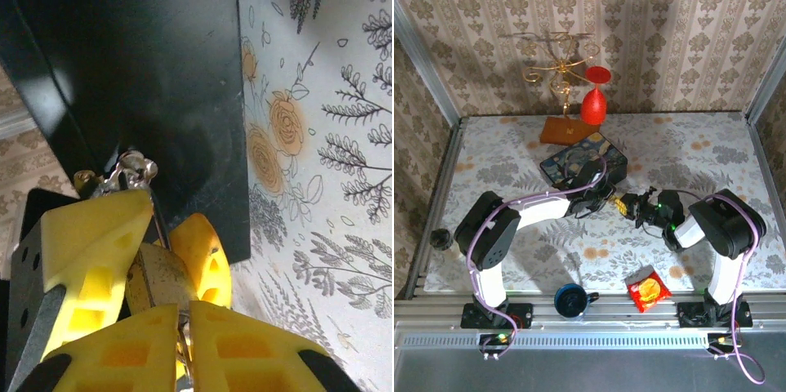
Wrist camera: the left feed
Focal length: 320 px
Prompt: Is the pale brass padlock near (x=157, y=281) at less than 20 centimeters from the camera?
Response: yes

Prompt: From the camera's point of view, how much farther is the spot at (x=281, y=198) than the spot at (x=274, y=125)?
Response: 2.4 centimeters

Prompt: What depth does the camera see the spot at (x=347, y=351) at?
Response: 16.8 centimeters

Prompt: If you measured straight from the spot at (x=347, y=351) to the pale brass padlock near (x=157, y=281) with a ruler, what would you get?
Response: 12.7 centimeters

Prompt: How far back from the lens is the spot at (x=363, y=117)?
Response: 9.7 centimeters

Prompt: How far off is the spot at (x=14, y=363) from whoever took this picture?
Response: 9.0 centimeters

